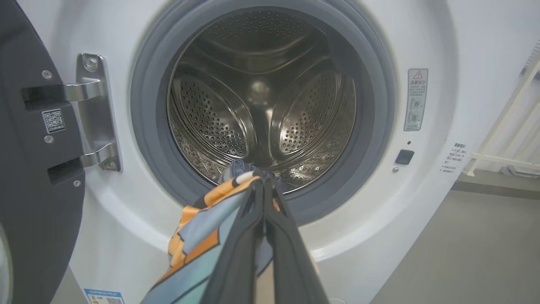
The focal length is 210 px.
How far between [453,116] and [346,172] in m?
0.15

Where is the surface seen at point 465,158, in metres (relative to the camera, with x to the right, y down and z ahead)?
(0.273, 0.014, 0.277)

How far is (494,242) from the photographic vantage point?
798 mm

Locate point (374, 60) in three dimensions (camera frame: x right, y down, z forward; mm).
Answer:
(115, -97, 222)

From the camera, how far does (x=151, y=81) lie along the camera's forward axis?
0.21 meters

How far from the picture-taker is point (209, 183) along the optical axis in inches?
13.65

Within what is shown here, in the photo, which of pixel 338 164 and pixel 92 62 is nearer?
pixel 92 62

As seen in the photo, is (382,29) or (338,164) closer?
(382,29)

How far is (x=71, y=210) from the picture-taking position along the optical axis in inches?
8.00

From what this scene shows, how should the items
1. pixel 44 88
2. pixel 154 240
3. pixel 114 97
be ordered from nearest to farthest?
pixel 44 88
pixel 114 97
pixel 154 240

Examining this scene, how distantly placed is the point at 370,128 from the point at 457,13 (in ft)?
0.48

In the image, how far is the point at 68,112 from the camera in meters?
0.18

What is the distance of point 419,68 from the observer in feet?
0.76

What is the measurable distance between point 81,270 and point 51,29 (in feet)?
1.14

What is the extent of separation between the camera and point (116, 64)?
203 mm

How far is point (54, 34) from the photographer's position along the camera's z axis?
0.562 ft

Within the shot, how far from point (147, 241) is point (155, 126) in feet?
0.57
